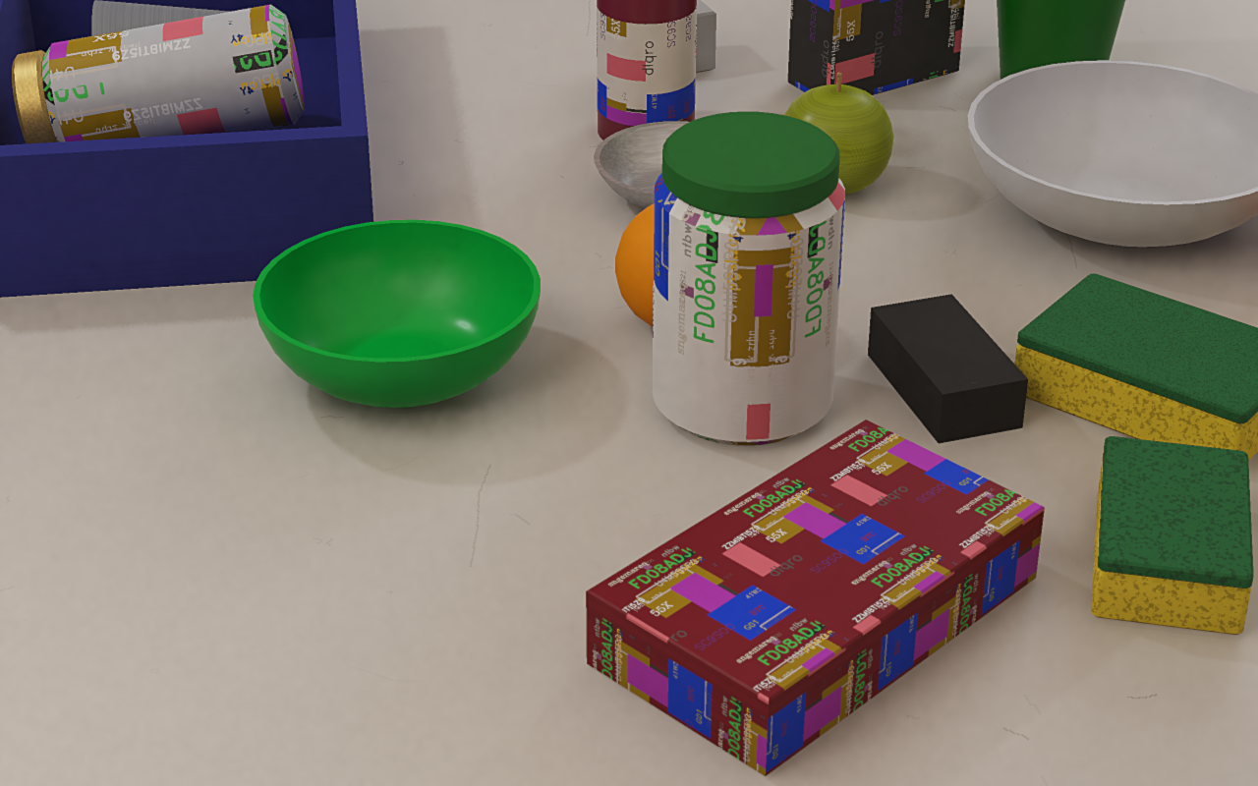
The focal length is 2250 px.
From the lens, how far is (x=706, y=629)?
81.7cm

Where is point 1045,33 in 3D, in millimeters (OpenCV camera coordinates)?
(232, -200, 1257)

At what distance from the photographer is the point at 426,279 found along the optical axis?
106.7 centimetres

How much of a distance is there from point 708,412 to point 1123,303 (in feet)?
0.670

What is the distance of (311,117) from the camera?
125.6 centimetres

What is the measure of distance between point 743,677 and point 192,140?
43.0 cm

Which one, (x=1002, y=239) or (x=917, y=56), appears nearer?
(x=1002, y=239)

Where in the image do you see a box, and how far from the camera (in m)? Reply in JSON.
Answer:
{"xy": [812, 592], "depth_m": 0.835}

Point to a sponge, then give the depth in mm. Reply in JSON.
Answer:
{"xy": [1172, 535], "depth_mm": 878}

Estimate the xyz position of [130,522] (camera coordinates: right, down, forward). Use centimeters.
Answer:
(-20.7, 5.4, 93.4)

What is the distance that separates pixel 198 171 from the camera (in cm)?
107.0

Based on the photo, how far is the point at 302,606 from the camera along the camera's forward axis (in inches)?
34.90

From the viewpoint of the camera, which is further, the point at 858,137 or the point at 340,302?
the point at 858,137

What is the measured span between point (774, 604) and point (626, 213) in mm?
382

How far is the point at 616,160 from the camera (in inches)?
46.76

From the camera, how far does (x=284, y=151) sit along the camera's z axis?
1.071 m

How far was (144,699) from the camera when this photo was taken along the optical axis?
83.9 centimetres

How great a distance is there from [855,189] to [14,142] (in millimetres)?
452

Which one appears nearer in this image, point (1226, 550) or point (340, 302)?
point (1226, 550)
